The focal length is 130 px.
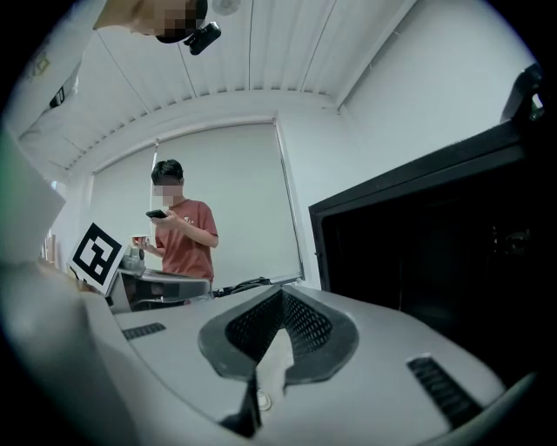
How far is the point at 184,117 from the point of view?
1212 millimetres

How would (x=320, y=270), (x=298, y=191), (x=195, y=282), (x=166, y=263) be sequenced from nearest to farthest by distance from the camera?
1. (x=195, y=282)
2. (x=320, y=270)
3. (x=166, y=263)
4. (x=298, y=191)

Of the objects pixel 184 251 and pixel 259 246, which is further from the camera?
pixel 259 246

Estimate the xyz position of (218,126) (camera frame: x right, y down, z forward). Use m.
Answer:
(-0.846, -1.285, 1.446)

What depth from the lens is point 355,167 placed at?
145.6 centimetres

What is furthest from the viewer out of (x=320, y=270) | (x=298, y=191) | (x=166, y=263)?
(x=298, y=191)

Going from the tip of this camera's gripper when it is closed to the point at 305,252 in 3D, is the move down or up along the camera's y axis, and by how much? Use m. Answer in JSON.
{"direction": "down", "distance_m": 0.256}

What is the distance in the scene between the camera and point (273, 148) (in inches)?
62.05

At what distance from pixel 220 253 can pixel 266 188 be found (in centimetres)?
91.0

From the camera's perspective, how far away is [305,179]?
4.401 feet

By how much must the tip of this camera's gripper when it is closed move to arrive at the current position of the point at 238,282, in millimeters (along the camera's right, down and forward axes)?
(-493, 635, 1283)

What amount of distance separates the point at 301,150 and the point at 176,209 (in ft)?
4.379

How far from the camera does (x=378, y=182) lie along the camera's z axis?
13.3 cm

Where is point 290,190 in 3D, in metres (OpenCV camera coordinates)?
(0.095, -0.364, 1.469)

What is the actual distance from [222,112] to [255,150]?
68.1cm

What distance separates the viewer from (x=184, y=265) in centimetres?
65.0

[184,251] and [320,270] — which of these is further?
[184,251]

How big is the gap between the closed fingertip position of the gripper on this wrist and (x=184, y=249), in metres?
0.797

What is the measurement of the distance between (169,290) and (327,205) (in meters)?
0.278

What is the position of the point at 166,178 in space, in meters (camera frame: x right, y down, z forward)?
(-0.672, -0.259, 0.605)

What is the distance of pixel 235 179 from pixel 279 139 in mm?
771

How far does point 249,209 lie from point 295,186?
57.4 cm

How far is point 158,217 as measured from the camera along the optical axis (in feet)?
1.643

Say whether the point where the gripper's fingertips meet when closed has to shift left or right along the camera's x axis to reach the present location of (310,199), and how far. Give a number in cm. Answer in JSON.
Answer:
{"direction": "right", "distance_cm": 29.8}

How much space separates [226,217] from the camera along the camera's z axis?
142.3cm

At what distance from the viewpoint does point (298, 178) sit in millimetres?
1330
